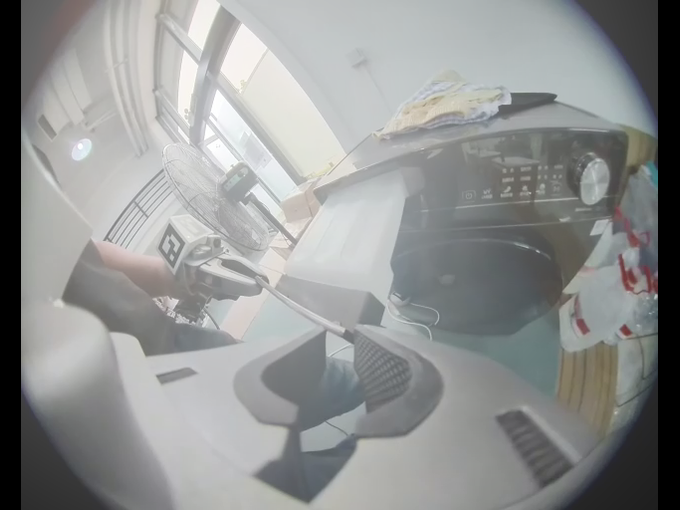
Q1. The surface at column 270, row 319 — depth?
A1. 167 cm

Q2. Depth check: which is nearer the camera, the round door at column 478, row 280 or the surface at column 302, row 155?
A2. the round door at column 478, row 280

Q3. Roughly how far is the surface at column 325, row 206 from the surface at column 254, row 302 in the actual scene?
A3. 234 cm

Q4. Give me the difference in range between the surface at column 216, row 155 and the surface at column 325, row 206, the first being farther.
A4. 172 cm

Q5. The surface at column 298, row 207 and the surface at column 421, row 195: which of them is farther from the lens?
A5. the surface at column 298, row 207

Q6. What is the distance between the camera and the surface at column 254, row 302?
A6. 207 cm

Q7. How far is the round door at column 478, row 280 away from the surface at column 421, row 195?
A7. 24 cm

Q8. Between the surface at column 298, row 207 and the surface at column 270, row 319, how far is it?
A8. 137 cm

